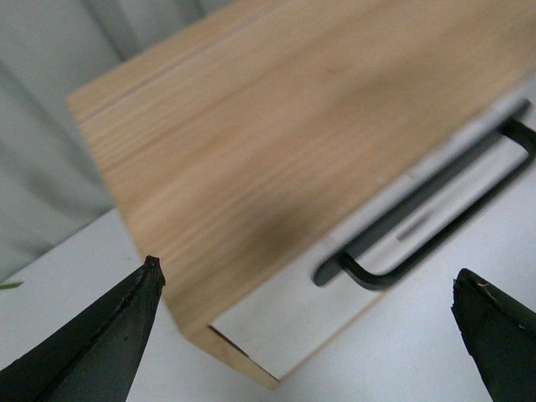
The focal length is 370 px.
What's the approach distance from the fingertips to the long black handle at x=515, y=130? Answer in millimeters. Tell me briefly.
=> About 165 mm, forward only.
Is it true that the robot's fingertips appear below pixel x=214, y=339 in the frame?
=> No.
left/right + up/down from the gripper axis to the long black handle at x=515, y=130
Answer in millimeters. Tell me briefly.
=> The gripper should go 167 mm right and 23 mm down.
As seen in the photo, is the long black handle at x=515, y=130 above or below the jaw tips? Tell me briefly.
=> In the photo, the long black handle at x=515, y=130 is above the jaw tips.
